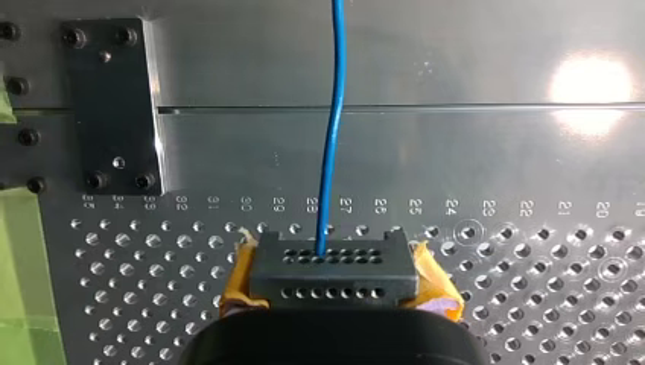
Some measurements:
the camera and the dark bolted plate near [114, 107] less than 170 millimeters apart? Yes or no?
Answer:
no
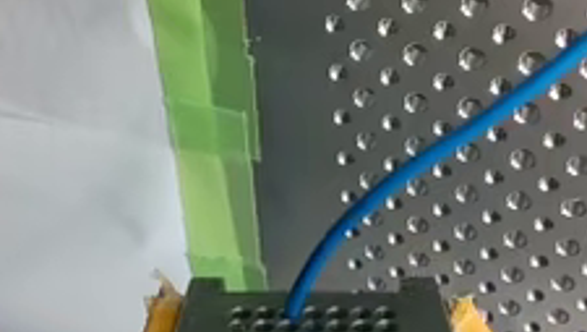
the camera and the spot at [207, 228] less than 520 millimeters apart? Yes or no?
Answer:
yes
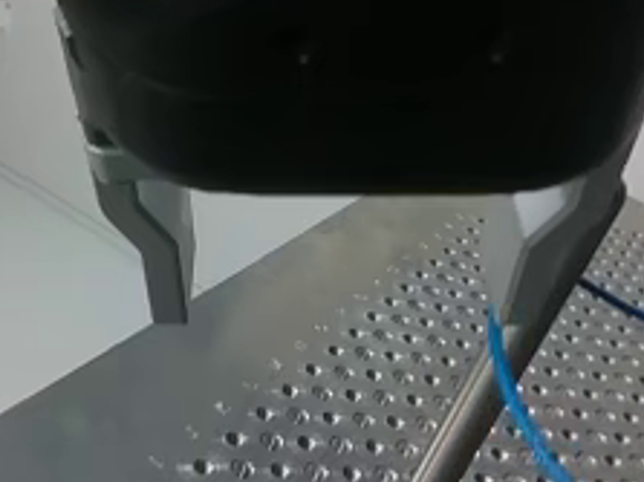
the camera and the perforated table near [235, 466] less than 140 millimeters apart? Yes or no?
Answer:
no
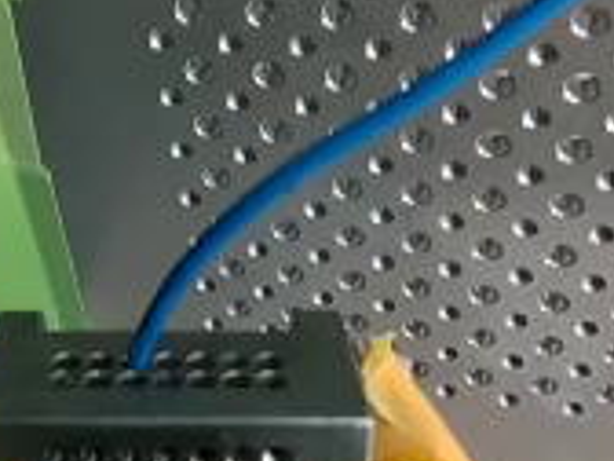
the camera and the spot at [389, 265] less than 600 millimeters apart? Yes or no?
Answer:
yes
